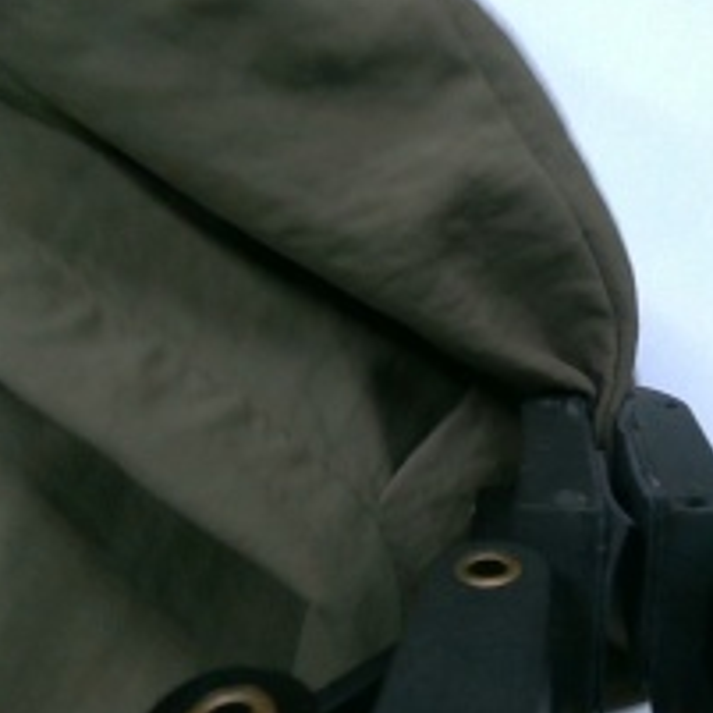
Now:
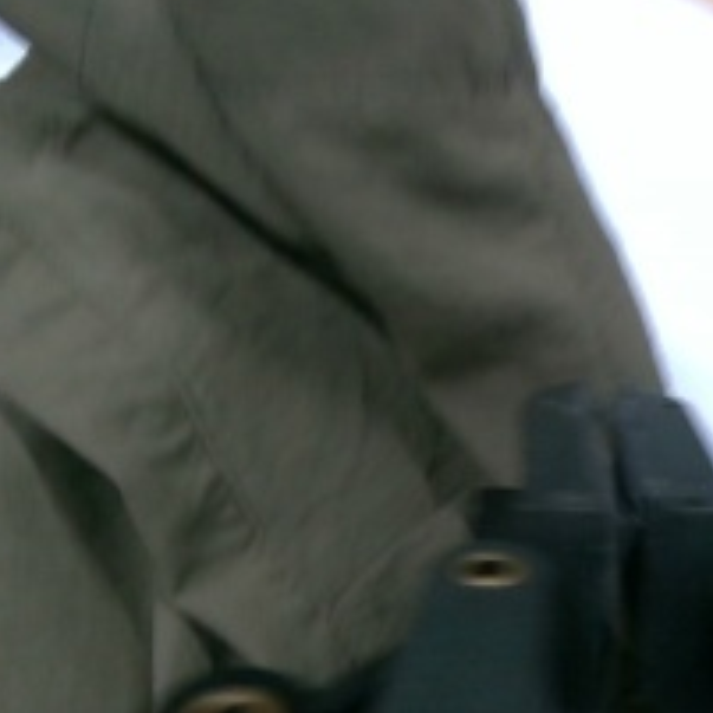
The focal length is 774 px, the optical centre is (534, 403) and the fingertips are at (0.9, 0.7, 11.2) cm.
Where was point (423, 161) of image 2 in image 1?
[278, 25]
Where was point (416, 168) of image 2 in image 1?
[272, 36]
